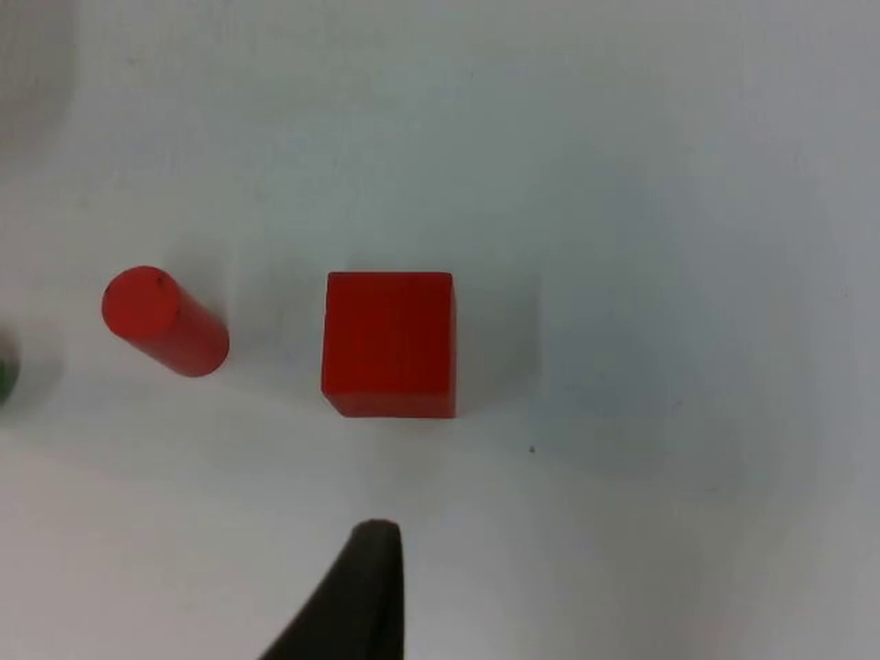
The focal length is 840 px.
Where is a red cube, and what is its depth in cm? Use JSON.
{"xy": [389, 323], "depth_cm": 30.6}
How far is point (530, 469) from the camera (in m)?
0.34
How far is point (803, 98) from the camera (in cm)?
37.8
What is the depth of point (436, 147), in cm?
38.3
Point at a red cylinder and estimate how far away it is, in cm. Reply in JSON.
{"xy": [147, 310], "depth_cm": 30.6}
